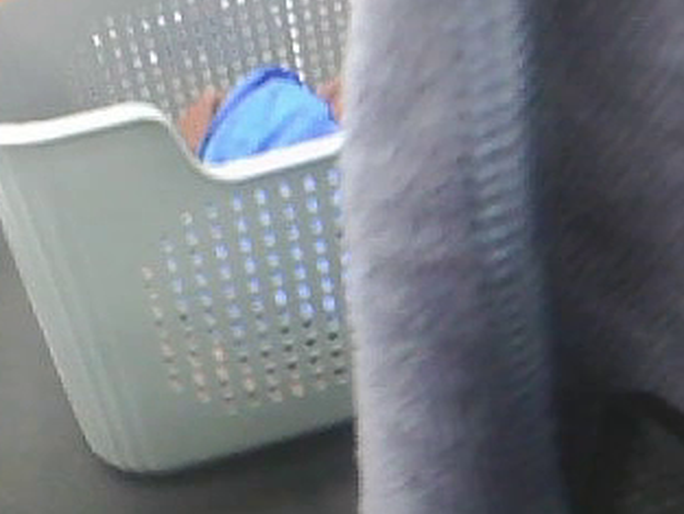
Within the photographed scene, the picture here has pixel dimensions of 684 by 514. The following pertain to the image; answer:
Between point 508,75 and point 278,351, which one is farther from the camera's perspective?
point 278,351

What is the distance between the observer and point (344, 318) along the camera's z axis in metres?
0.495

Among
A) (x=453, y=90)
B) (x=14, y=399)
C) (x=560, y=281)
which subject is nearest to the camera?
(x=453, y=90)

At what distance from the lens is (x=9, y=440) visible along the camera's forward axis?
558 mm

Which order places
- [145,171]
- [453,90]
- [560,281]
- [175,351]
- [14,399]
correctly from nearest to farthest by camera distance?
[453,90]
[560,281]
[145,171]
[175,351]
[14,399]

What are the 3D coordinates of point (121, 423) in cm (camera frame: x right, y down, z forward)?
(-10.0, 7.5, 49.8)

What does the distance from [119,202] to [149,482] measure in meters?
0.158

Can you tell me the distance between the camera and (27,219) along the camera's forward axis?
0.431 meters

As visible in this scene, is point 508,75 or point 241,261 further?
point 241,261

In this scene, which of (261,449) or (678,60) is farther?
(261,449)

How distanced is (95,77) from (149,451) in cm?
25.6

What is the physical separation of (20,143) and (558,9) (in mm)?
328

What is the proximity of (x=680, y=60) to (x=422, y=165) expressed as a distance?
30mm

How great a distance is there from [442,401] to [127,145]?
0.320 meters

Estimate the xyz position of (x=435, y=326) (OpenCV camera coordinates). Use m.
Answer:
(0.009, 0.007, 0.107)

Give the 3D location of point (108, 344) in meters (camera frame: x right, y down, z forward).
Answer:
(-0.101, 0.038, 0.470)

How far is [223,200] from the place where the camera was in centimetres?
43.8

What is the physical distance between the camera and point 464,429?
11.1 cm

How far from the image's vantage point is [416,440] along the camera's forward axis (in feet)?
0.369

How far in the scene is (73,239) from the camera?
0.434 meters

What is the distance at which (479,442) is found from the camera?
0.366 feet

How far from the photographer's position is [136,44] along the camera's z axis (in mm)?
658

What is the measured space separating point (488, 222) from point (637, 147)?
21mm
